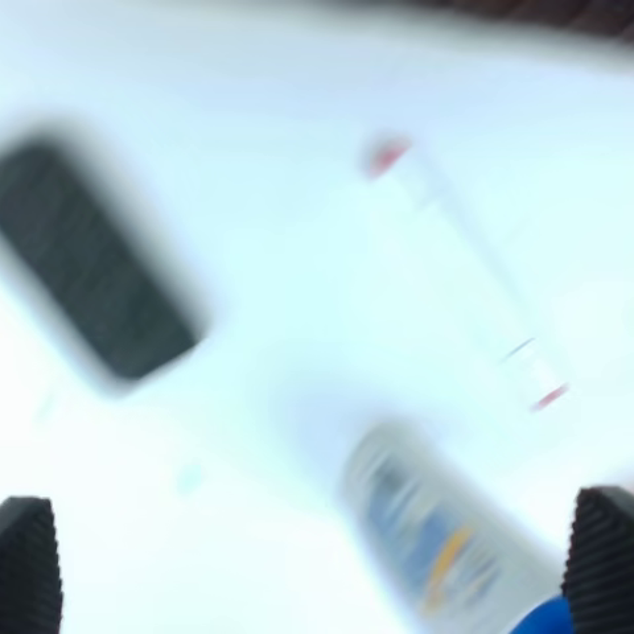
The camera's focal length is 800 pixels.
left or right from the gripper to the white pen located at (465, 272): Right
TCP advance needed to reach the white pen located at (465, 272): 24.7 cm
